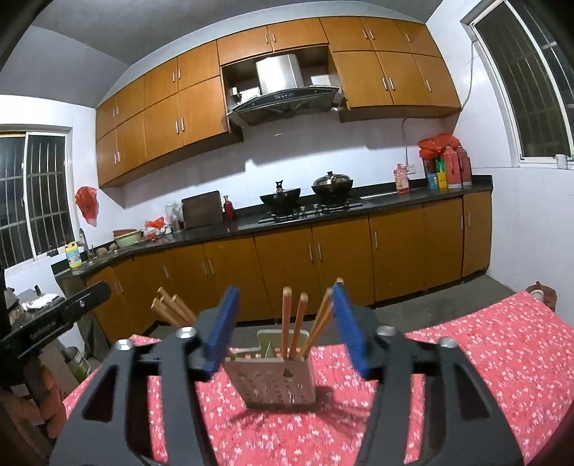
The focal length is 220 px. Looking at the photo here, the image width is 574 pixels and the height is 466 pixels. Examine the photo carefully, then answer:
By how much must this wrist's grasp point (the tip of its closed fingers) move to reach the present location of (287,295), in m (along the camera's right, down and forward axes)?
(0.000, 0.016, 0.051)

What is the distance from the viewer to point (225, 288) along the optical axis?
1.546 metres

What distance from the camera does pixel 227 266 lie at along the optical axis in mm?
1505

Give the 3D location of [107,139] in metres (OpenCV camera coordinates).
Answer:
(-1.903, -0.991, 1.604)

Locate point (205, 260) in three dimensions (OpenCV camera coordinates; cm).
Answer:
(-58.7, 19.6, 151.2)

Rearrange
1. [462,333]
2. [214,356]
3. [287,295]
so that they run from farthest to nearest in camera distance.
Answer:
[462,333], [287,295], [214,356]

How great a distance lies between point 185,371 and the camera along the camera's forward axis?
0.061m

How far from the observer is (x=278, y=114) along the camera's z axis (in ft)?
5.458

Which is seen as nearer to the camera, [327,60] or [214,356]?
[214,356]

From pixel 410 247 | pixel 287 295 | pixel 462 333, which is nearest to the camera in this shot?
pixel 287 295

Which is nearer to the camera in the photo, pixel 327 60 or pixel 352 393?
pixel 352 393

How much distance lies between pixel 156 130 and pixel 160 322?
1770 millimetres

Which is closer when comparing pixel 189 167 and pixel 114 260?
pixel 114 260

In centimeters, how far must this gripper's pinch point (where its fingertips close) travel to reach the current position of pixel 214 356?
6.3

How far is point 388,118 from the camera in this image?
66.85 inches

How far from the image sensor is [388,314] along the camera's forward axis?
1.381 metres

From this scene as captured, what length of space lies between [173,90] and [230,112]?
0.679 meters

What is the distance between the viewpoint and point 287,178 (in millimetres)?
1911

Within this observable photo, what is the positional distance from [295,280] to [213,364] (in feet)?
4.724

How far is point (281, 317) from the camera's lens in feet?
5.126

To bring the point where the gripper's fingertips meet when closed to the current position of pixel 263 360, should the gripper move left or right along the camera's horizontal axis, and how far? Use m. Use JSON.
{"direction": "left", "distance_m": 0.032}

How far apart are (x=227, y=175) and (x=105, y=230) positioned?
149.3 centimetres

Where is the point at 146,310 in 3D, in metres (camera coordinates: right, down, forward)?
(-1.261, 0.704, 1.613)

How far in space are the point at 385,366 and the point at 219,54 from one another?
2122 mm

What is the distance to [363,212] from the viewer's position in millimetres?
1351

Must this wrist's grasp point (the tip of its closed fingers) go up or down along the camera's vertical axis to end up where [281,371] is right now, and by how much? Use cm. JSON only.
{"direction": "down", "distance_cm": 15.3}

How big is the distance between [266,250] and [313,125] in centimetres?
117.9
